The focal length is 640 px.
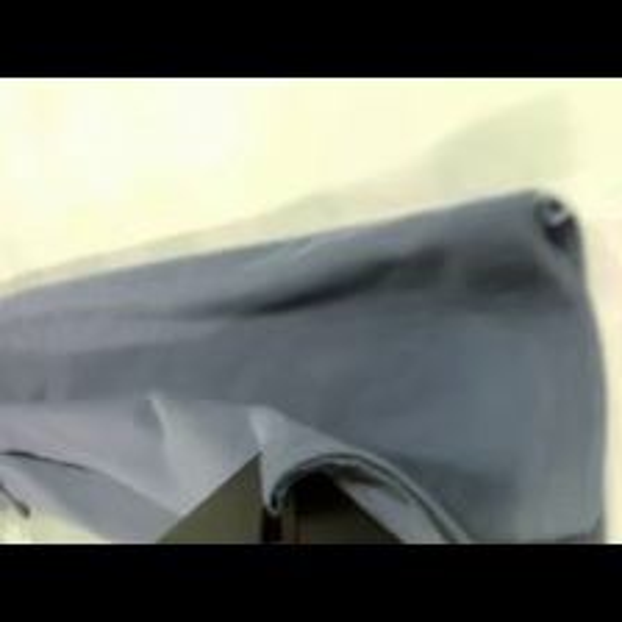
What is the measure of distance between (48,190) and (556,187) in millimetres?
275

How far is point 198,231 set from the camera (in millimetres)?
285

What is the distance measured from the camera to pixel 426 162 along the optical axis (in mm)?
203

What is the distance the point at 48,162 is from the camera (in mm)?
350

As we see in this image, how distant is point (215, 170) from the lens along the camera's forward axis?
268 millimetres

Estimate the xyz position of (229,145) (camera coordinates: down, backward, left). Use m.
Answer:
(-0.081, -0.259, 0.017)

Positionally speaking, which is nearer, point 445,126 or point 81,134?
point 445,126

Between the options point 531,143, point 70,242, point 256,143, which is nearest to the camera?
point 531,143

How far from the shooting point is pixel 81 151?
32.7 cm

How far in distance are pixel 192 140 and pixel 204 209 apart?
29 millimetres

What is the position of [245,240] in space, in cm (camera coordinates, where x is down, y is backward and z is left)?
(-4.4, -26.8, 1.0)

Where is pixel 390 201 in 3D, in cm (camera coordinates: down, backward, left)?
(-4.9, -21.6, -4.1)

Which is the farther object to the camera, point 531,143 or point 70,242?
point 70,242

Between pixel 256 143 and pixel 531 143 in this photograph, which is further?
pixel 256 143

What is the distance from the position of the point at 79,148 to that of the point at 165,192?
68 millimetres

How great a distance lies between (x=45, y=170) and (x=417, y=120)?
230 millimetres

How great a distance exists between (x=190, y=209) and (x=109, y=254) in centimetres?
7.1

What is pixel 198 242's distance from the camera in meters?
0.287

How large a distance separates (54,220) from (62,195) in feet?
0.063

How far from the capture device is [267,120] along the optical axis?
0.793 feet

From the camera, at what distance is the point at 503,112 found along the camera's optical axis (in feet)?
0.601

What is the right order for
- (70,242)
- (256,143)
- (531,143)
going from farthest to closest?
(70,242) > (256,143) > (531,143)

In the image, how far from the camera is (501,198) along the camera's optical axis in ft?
0.618
